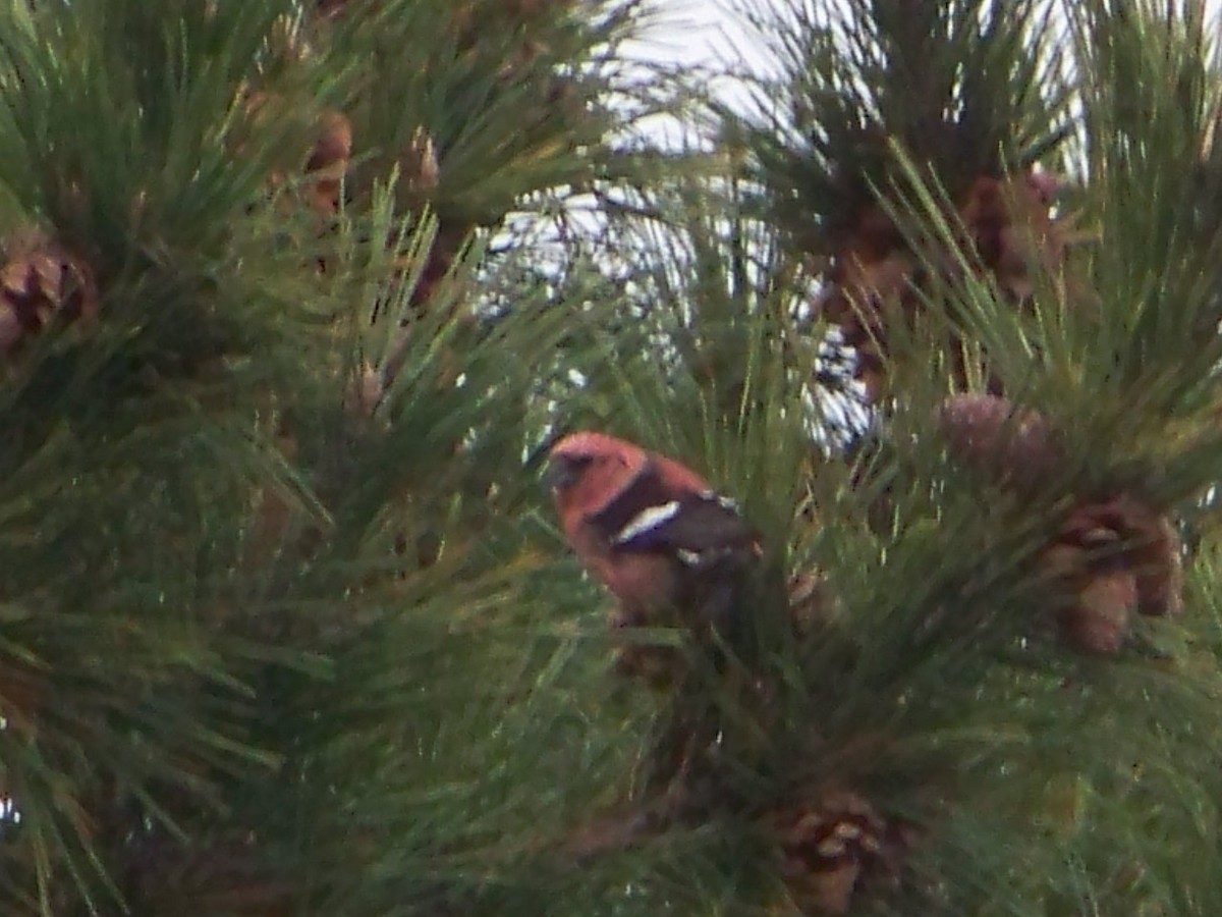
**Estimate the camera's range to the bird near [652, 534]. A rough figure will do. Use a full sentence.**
The distance between the lens and the bird near [652, 534] is 146 cm.

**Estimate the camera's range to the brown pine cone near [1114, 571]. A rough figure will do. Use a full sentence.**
The distance between the lens and the brown pine cone near [1114, 571] is 144 cm.

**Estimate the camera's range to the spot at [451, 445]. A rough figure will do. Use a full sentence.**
The distance between the lens and the spot at [451, 445] is 150 cm.

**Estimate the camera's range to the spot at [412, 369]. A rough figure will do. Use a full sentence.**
The distance between the lens and the spot at [412, 369] is 150 cm.

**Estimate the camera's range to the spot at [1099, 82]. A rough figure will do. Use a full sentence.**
The distance between the lens and the spot at [1099, 82] is 146 cm.

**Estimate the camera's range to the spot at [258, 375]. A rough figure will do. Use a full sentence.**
The distance between the lens and the spot at [258, 375] is 142 cm.

